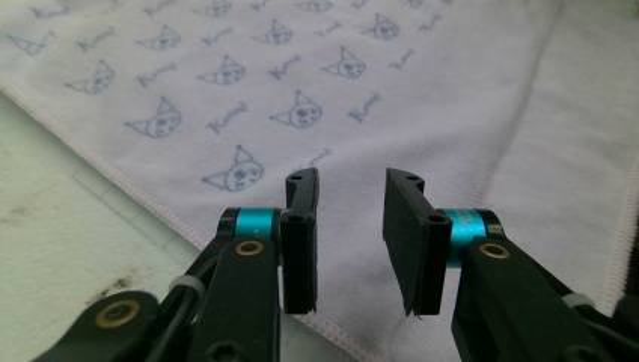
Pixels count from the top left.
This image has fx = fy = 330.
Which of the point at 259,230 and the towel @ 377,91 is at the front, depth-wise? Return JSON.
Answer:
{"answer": "point at 259,230"}
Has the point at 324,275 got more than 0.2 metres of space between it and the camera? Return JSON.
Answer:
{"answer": false}
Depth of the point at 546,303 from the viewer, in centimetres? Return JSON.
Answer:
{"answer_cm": 5.5}
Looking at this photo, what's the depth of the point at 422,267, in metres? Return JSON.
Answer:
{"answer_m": 0.074}
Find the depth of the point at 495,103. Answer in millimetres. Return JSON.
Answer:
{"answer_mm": 211}
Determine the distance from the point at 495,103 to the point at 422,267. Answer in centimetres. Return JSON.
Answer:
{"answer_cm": 17.8}
